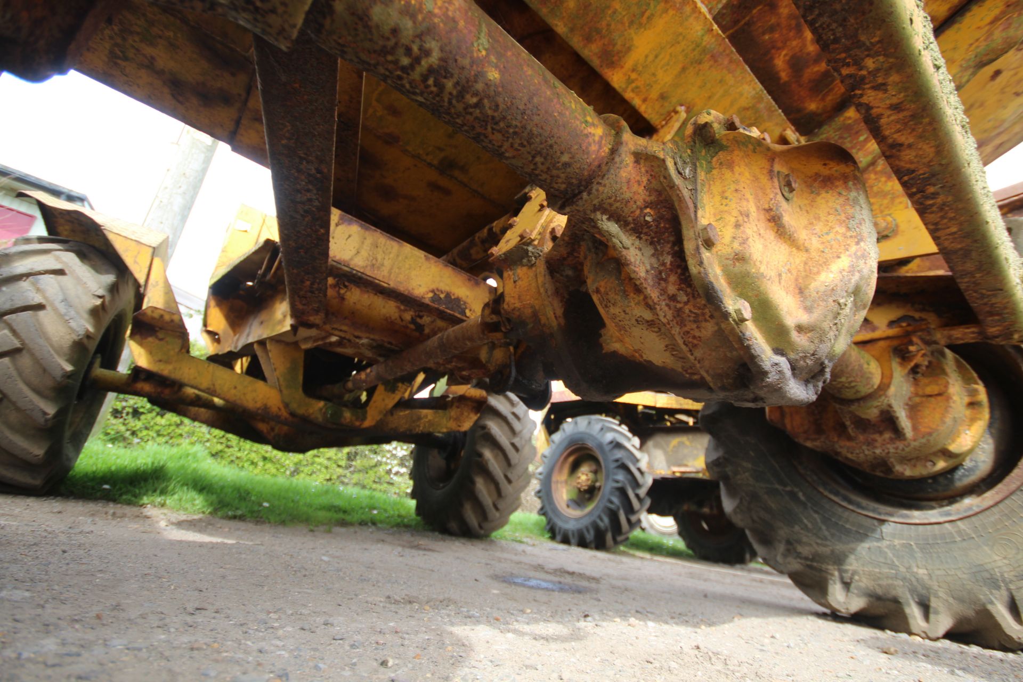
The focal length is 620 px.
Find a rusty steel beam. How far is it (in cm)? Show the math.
Location: (302, 164)
Opposite edges: (295, 41), (310, 325)
Apparent size = sqrt((310 - 295)**2 + (325 - 41)**2) = 284 px
Physical size ~ 46.9 cm
Distance from the camera = focal length * physical size / apparent size = 620 * 46.9 / 284 = 102.4 cm
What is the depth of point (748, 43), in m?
1.351
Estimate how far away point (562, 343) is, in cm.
133.1
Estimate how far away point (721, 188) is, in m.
1.041
